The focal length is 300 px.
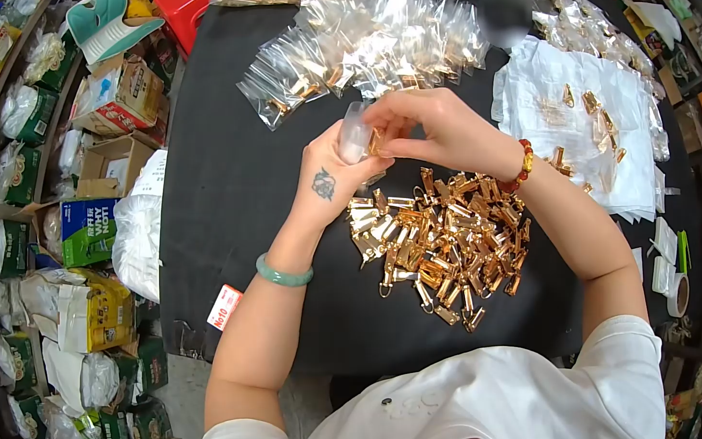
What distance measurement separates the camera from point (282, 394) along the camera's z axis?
0.974 meters

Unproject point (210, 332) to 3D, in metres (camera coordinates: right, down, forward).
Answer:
(-0.173, 0.139, 0.319)

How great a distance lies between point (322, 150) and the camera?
0.907ft

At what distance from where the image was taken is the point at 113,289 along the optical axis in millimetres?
731

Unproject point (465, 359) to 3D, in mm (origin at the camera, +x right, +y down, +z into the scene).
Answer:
(108, 124, 235)

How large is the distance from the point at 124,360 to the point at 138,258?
28.36 inches

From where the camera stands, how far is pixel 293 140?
36.6 cm

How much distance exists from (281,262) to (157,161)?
1.009ft

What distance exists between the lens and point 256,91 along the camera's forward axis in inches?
13.95

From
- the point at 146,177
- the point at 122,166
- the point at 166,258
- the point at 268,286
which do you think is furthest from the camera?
the point at 122,166

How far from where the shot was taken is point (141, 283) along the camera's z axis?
1.215ft

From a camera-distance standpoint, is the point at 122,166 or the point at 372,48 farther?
the point at 122,166

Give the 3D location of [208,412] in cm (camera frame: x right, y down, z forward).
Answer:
(-13.6, 18.8, 22.0)

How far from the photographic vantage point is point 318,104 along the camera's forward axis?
1.223 ft

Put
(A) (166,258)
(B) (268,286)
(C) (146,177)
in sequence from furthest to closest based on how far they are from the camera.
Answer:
(C) (146,177)
(A) (166,258)
(B) (268,286)

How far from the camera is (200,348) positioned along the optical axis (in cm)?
31.6

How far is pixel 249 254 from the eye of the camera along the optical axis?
33.7 centimetres

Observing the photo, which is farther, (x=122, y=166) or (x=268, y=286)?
(x=122, y=166)

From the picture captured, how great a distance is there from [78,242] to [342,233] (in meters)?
0.895

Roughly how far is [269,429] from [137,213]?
1.138ft

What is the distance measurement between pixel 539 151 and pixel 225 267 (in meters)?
0.446

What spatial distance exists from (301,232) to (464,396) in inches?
8.19
